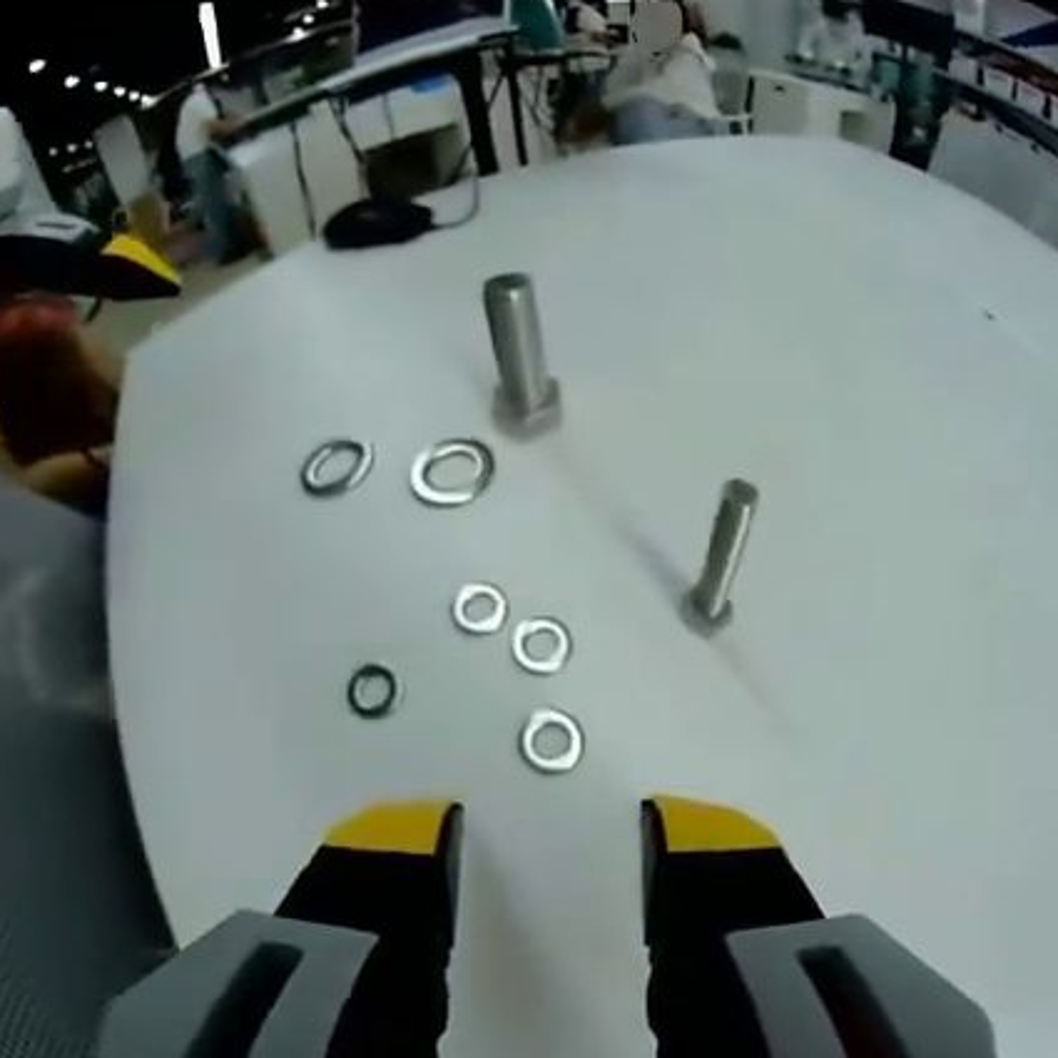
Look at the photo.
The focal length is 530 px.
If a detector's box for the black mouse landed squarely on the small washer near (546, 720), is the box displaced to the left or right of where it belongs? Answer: right
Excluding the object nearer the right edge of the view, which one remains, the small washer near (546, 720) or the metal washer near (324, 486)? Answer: the metal washer
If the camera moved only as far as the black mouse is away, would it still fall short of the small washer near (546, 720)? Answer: no
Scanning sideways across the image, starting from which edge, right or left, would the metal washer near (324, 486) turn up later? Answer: right
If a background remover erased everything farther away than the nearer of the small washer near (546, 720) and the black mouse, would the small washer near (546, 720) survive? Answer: yes
